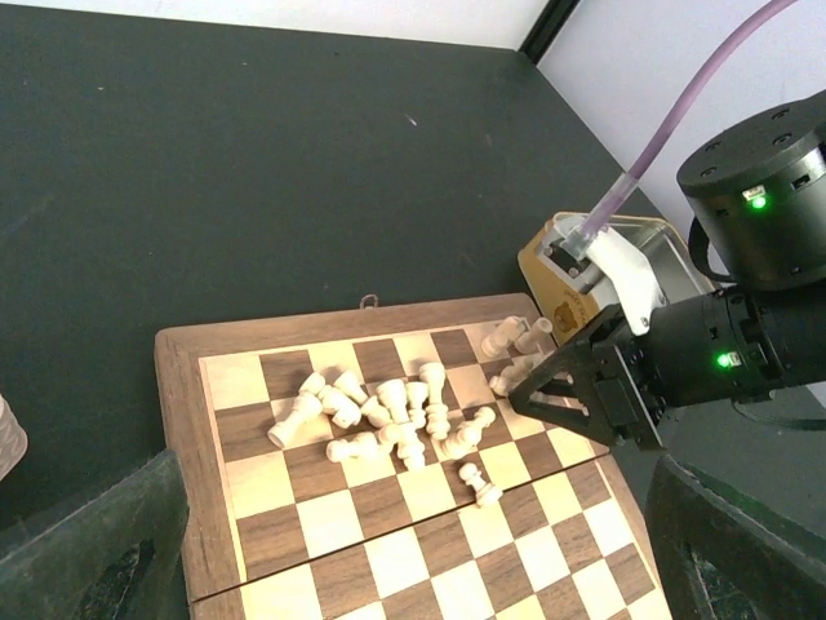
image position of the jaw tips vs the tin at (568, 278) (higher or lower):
lower
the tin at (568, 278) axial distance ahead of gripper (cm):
19.7
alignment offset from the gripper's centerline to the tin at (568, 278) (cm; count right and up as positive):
8.4, -3.5
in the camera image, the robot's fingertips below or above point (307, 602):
above
